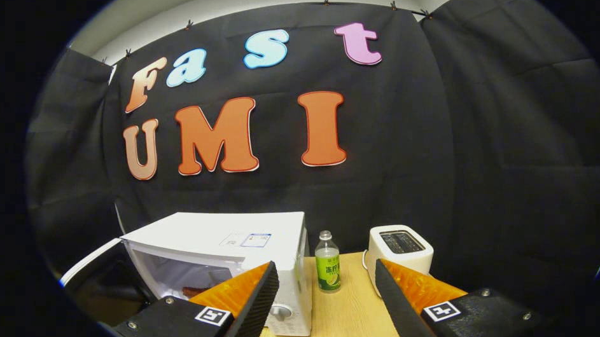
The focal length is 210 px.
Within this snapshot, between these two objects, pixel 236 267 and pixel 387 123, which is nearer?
pixel 236 267

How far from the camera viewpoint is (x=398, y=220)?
2.191 feet

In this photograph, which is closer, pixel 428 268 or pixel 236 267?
pixel 236 267

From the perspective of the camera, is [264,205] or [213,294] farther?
[264,205]

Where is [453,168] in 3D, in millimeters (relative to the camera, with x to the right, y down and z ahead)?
(615, -3, 650)

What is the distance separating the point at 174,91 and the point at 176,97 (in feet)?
0.142

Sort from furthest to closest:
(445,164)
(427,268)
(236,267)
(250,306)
1. (445,164)
2. (427,268)
3. (236,267)
4. (250,306)

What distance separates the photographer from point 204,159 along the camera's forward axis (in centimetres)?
69.8

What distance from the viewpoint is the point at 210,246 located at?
0.936 feet

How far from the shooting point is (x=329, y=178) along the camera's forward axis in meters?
0.678

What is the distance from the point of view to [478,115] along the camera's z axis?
51.2cm

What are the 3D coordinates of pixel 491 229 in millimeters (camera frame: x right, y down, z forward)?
(658, 243, 437)

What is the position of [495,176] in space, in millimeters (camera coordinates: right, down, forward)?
(659, 25, 448)

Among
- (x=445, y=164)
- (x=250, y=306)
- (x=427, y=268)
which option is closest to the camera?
(x=250, y=306)

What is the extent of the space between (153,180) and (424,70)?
1279 millimetres

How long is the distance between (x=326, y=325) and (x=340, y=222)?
16.88 inches

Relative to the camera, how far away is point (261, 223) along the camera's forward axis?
1.384ft

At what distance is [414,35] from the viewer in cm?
65.8

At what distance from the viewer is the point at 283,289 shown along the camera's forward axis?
22.9cm

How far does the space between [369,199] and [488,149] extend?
0.502 metres

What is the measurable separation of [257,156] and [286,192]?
0.172 metres

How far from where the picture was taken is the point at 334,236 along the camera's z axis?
0.681 meters

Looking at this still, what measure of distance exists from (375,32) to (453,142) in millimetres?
650
